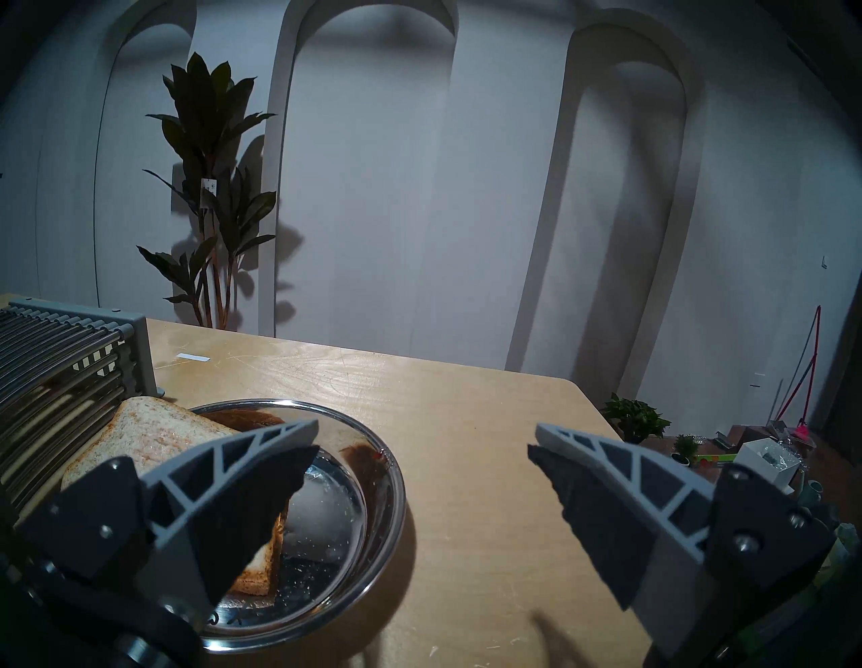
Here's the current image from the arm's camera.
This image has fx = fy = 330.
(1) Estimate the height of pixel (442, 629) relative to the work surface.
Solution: ~0.000 meters
